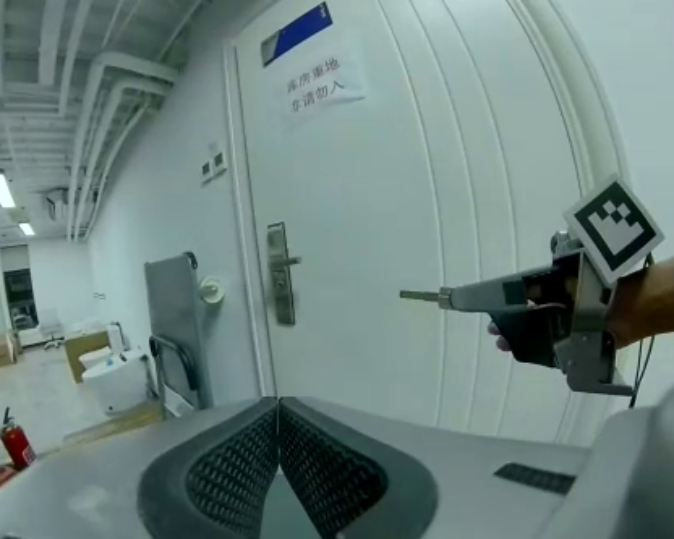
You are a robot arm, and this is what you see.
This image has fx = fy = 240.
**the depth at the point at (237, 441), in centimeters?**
6.8 cm

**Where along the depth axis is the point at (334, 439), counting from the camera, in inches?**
2.8 in

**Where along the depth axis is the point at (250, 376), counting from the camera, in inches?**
37.7 in

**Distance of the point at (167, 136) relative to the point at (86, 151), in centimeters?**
116.7 cm

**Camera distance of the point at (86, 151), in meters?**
1.317 m

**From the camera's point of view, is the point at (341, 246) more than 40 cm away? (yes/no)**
yes

